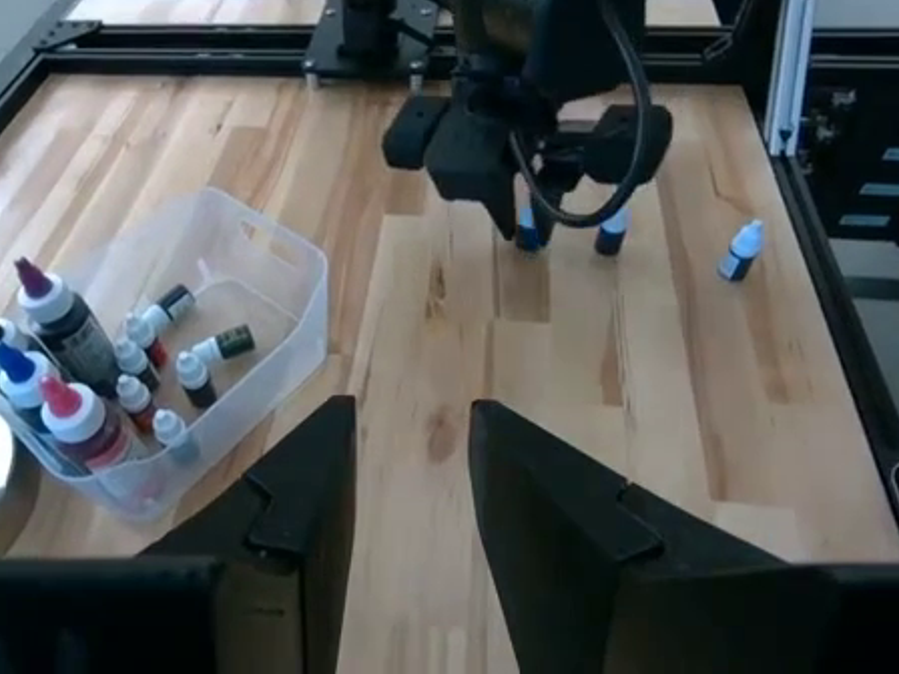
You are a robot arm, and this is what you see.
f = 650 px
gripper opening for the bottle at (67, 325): 3.3 cm
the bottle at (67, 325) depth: 38.0 cm
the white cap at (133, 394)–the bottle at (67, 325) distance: 5.6 cm
